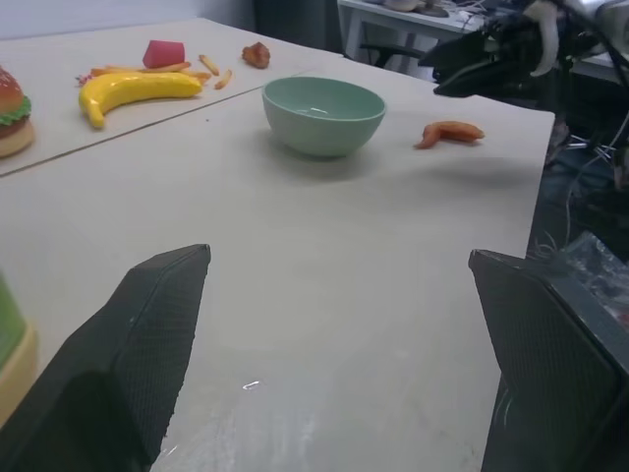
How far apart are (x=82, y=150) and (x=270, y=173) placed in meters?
0.18

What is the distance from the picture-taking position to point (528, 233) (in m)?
0.34

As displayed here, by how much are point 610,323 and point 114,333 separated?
7.9 centimetres

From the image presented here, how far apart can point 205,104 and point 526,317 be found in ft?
1.58

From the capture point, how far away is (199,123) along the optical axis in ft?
1.44

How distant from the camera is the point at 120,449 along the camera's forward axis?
61mm

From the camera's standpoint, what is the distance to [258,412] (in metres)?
0.19

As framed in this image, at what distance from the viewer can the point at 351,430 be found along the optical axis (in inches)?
7.49

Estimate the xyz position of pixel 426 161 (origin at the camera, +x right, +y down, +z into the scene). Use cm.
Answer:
(12.3, -8.4, 42.7)

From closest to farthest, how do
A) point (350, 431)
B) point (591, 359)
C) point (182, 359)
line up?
point (591, 359), point (182, 359), point (350, 431)

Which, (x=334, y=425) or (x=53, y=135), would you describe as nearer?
(x=334, y=425)

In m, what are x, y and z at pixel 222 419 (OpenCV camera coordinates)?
(-0.044, 0.087, 0.184)

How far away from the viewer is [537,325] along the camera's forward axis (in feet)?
0.24

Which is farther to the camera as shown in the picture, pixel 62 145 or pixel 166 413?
pixel 62 145

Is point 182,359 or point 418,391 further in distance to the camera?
point 418,391

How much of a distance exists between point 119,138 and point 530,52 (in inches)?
15.49

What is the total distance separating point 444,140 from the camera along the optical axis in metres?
0.48

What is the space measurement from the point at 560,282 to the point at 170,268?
0.07 metres

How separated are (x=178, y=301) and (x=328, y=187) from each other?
0.29 m

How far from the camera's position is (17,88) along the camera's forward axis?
1.087 feet

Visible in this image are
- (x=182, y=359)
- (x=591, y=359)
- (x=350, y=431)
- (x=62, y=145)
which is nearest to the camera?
(x=591, y=359)

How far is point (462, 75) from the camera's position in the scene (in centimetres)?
36.7

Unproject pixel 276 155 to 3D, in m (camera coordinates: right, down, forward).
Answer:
(-0.039, -0.083, 0.396)
